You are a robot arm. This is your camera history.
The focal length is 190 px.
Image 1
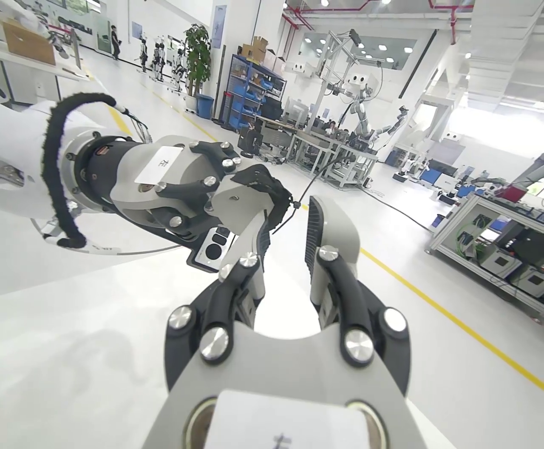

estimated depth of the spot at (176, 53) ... 5.26 meters
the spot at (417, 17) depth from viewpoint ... 4.39 meters
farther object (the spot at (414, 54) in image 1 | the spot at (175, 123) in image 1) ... the spot at (414, 54) in image 1
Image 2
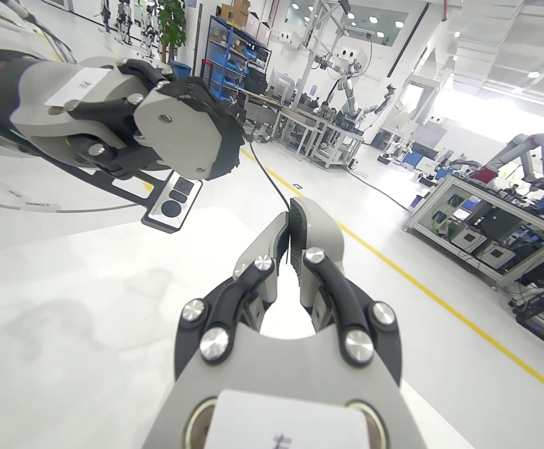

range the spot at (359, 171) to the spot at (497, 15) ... 3.32 meters
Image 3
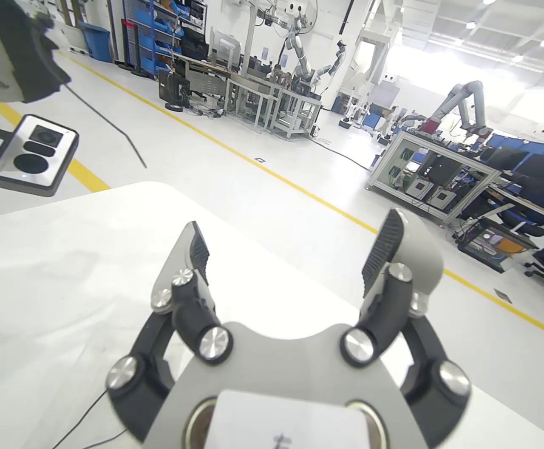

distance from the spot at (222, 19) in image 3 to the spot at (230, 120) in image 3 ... 2.78 meters
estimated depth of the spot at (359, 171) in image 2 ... 4.77 meters
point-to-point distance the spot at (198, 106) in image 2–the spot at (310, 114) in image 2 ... 4.23 meters
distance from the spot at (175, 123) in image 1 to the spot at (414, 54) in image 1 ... 5.99 meters
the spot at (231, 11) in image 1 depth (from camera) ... 4.08 meters
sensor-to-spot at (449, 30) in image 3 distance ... 4.51 meters
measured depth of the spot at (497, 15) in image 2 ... 3.12 meters
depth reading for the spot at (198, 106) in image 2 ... 0.10 meters
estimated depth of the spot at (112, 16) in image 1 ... 4.79 meters
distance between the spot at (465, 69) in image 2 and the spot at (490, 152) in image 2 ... 2.14 meters
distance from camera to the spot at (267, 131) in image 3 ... 3.85 meters
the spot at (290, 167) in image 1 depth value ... 4.01 meters
